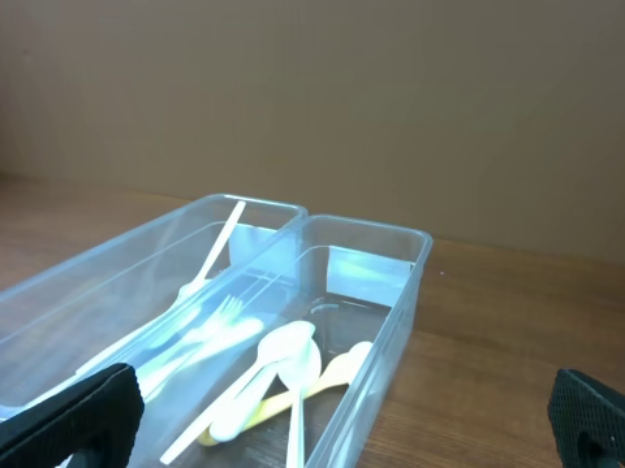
The axial distance from the jaws to the white spoon @ (280, 345) is 8.8 inches.
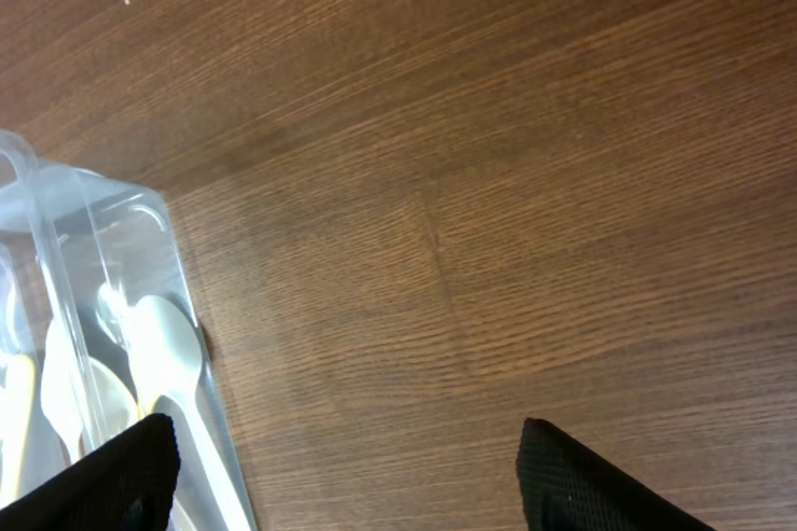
The axial distance from the jaws to the container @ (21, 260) is 8.9 inches.
